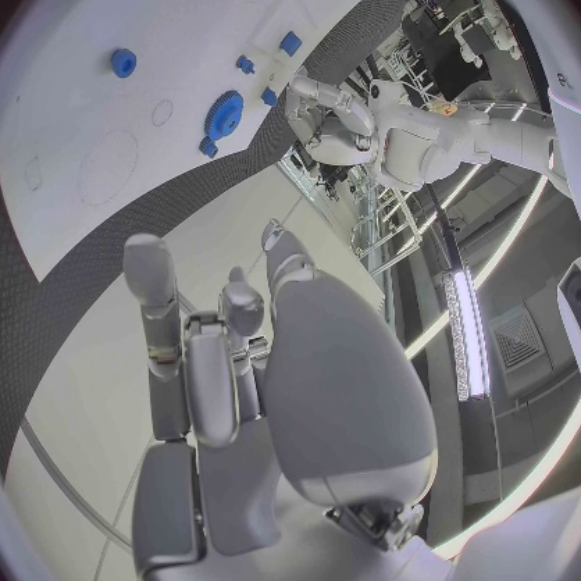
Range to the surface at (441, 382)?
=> The camera is 2.092 m from the surface at (441, 382).
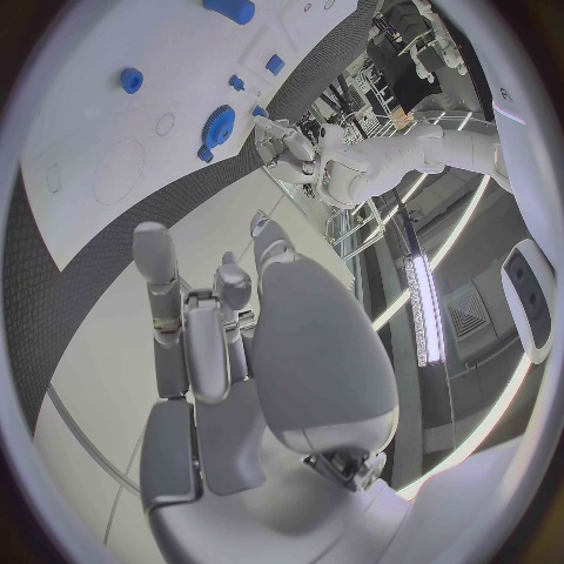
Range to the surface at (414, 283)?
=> The camera is 0.546 m from the surface at (414, 283).
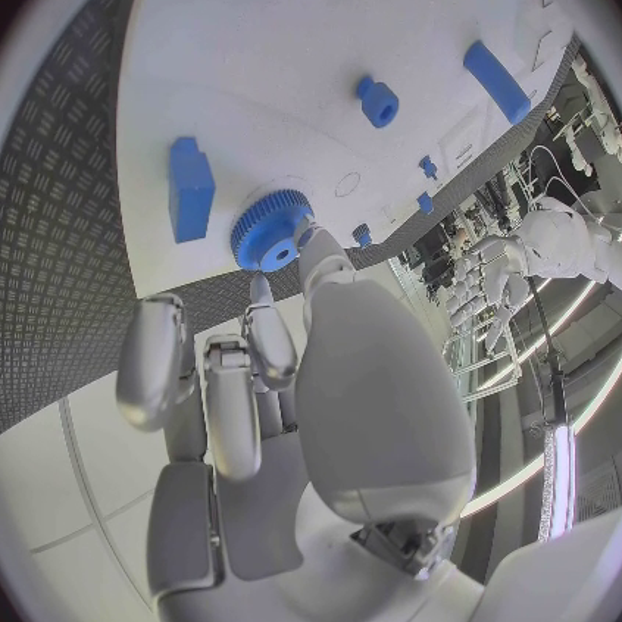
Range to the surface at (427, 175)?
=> The camera is 0.169 m from the surface at (427, 175).
